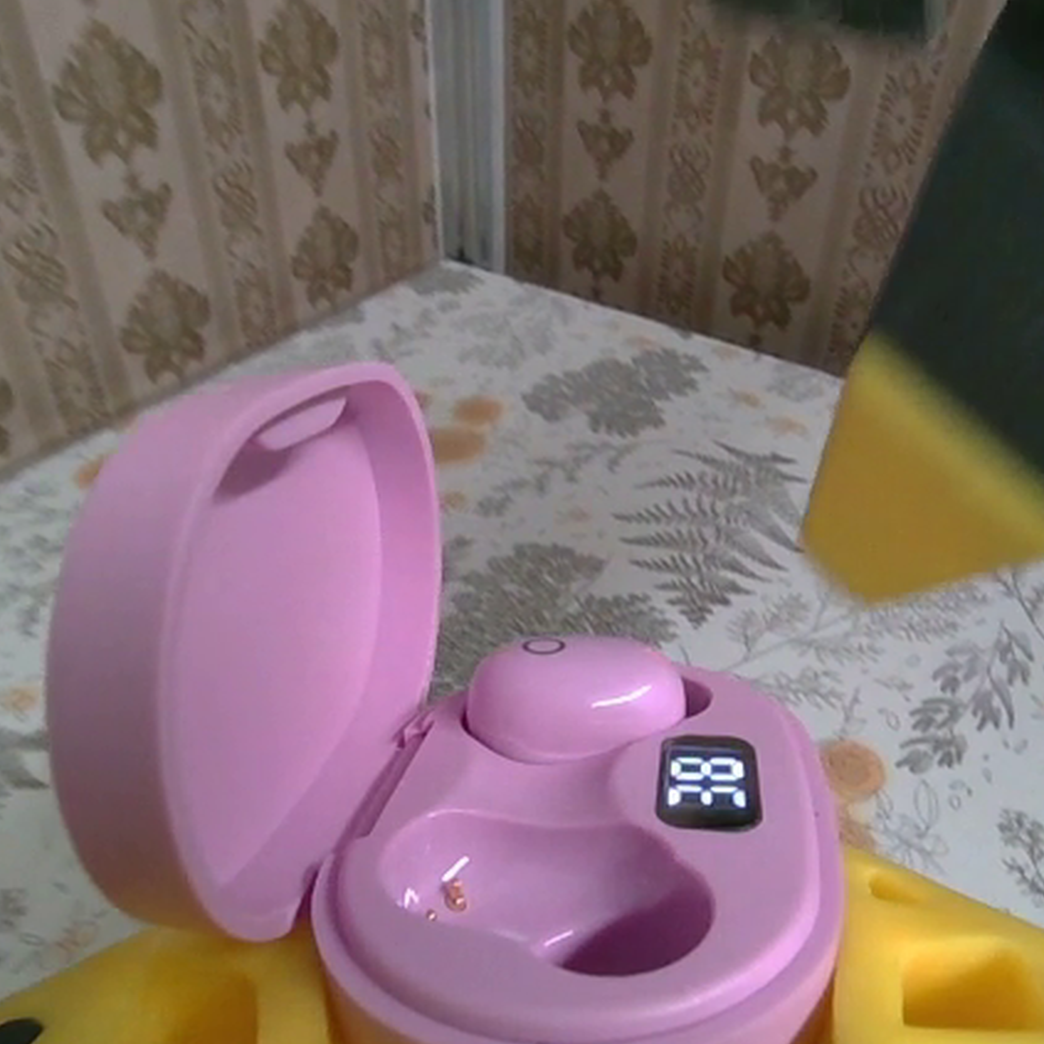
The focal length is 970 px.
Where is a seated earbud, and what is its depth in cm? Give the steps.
Location: (578, 694)
Edge pixels: (467, 699), (684, 699)
Size in pixels = 684 - 467 = 217 px
Physical size ~ 2.1 cm
Distance = focal length * physical size / size in pixels = 970 * 2.1 / 217 = 9.4 cm
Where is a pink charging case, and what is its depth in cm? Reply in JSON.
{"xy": [566, 872], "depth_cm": 7.5}
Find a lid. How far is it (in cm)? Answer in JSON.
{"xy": [243, 638], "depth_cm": 8.0}
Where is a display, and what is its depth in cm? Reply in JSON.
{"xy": [709, 788], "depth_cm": 8.0}
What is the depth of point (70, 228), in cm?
53.3
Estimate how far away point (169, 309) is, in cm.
60.7
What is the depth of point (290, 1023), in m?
0.06
